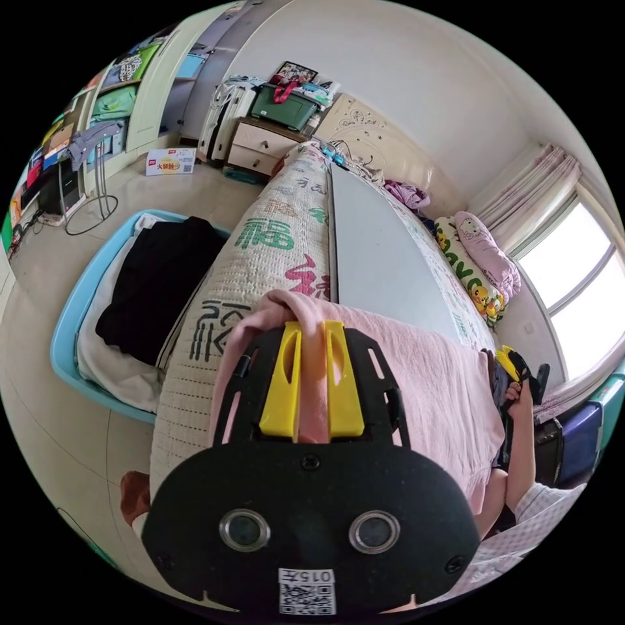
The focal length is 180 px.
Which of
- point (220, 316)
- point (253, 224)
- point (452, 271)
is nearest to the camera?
point (220, 316)

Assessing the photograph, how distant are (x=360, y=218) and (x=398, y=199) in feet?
5.042

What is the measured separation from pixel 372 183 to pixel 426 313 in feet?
4.713

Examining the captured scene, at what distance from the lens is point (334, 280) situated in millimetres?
314

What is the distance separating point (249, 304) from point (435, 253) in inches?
52.11

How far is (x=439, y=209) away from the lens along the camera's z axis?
1.785 m

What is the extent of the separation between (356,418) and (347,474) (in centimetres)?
2.5

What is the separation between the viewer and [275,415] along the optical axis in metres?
0.065

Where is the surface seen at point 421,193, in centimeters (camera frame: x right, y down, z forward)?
(119.6, -141.3, 158.5)

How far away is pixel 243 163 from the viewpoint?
115.2 cm

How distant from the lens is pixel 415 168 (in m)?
1.480

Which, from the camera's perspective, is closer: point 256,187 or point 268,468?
point 268,468

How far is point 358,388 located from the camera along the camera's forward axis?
77mm

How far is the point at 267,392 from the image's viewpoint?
0.074 metres

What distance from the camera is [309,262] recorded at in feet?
1.027

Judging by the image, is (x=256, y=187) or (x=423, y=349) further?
(x=256, y=187)

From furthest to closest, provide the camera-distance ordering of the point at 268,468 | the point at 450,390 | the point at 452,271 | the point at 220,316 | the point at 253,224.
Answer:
the point at 452,271
the point at 253,224
the point at 450,390
the point at 220,316
the point at 268,468

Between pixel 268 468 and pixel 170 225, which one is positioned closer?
pixel 268 468

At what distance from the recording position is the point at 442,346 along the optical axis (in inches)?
11.41

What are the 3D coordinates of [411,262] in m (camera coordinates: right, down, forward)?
(0.353, -0.207, 0.605)

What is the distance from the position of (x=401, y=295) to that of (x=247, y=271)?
349 mm

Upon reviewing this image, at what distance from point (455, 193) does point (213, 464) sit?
2996 mm

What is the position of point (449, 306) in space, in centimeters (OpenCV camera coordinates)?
(56.6, -4.9, 65.5)
